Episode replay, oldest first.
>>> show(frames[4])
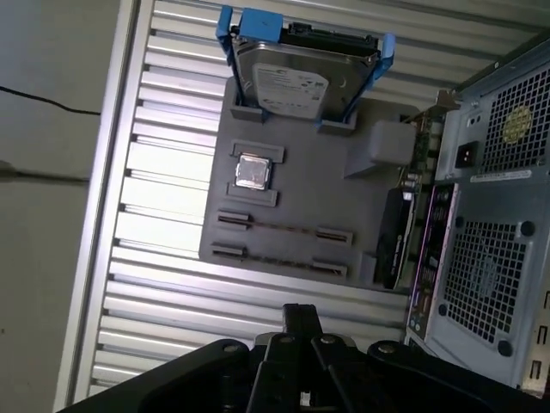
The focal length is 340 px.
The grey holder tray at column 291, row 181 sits 370 millimeters from the camera.
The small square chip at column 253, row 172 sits 359 millimeters from the camera.
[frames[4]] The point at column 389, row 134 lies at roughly 235 millimeters from the camera.
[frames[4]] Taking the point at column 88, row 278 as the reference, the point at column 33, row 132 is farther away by 760 millimeters.
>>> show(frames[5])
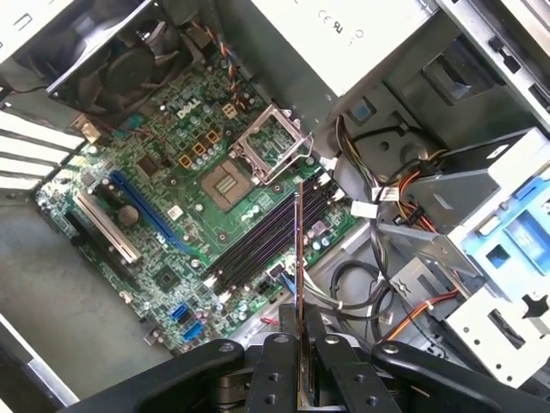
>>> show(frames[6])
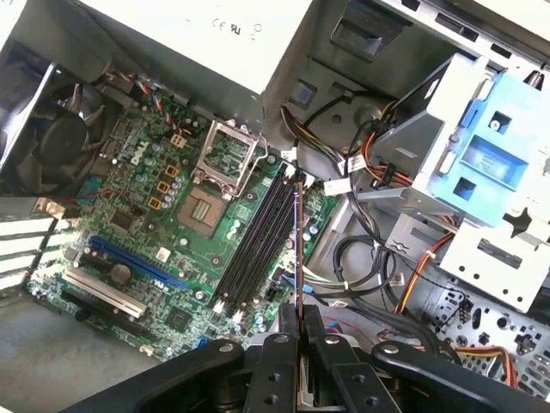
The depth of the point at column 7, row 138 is 204 millimeters.
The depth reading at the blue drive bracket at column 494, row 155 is 199 millimeters.
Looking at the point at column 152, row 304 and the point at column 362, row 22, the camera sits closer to the point at column 362, row 22.
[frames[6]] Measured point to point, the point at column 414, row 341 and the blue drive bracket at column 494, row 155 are 203 millimeters apart.
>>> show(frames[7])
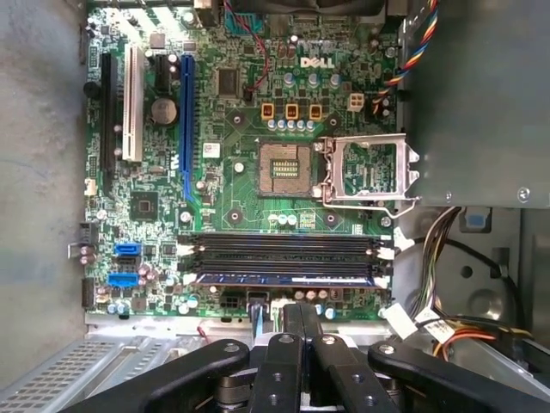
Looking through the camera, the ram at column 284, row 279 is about 251 millimeters away.
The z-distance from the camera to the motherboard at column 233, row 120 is 267 millimeters.
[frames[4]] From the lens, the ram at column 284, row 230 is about 370 millimeters away.
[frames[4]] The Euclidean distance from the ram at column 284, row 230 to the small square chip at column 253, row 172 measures 71 millimeters.
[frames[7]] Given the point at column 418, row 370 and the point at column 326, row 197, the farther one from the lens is the point at column 326, row 197.
